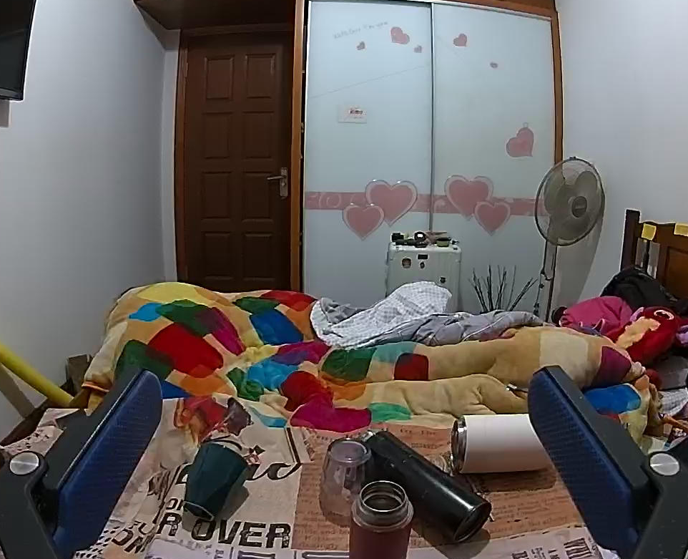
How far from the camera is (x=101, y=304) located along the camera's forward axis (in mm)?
2102

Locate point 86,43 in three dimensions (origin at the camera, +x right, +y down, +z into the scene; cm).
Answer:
(-127.9, -113.1, 165.8)

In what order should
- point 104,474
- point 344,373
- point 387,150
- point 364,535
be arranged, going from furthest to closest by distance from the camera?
1. point 387,150
2. point 344,373
3. point 364,535
4. point 104,474

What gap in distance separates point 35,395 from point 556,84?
3.15 m

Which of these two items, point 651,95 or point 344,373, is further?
point 651,95

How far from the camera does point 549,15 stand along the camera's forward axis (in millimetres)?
2127

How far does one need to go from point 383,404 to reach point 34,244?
150.5cm

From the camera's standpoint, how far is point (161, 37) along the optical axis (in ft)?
8.48

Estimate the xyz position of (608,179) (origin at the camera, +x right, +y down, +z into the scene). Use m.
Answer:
(1.324, -0.476, 1.867)

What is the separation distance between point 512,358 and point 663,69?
1436mm

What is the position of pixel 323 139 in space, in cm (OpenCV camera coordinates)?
(-11.3, -76.9, 233.7)

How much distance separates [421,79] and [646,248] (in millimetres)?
1498

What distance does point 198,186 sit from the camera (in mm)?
2973

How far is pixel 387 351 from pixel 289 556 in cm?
69.8

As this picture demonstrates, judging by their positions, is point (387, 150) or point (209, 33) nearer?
point (387, 150)

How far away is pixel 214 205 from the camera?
300.4cm

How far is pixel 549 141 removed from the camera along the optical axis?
2.33 metres

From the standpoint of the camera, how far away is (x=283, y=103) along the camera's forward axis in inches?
112.13

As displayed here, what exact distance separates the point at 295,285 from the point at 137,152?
4.354ft

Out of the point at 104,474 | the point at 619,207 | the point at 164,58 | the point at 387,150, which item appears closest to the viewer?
the point at 104,474

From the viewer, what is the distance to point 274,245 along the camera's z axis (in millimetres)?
3064

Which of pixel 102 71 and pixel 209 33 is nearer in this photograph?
pixel 102 71

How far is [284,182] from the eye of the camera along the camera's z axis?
9.744 ft
